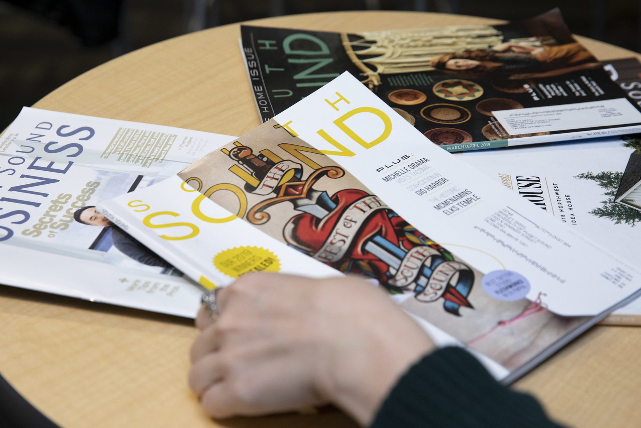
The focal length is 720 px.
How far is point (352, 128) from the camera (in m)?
0.53
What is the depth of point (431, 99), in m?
0.59
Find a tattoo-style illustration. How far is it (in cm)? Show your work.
Location: (347, 225)
Opposite edges: (224, 151), (472, 307)
Size in pixels = √((472 - 224)² + (307 - 151)²) = 293 px
Actual size ≈ 18.7 cm
Distance from the camera = focal length × actual size / size in pixels = 720 × 18.7 / 293 = 46.0 cm
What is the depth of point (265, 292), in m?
0.39
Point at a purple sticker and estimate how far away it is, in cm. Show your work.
Location: (505, 285)
Opposite edges: (480, 282), (529, 289)
Size in pixels = √((529 - 480)² + (289 - 282)²) = 49 px
Actual size ≈ 2.9 cm
Distance from the camera = focal length × actual size / size in pixels = 720 × 2.9 / 49 = 42.6 cm
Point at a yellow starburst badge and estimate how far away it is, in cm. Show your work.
Location: (246, 260)
Opposite edges: (213, 261), (279, 261)
Size in pixels = 279 - 213 = 66 px
Actual size ≈ 4.0 cm
Distance from the camera = focal length × actual size / size in pixels = 720 × 4.0 / 66 = 43.6 cm
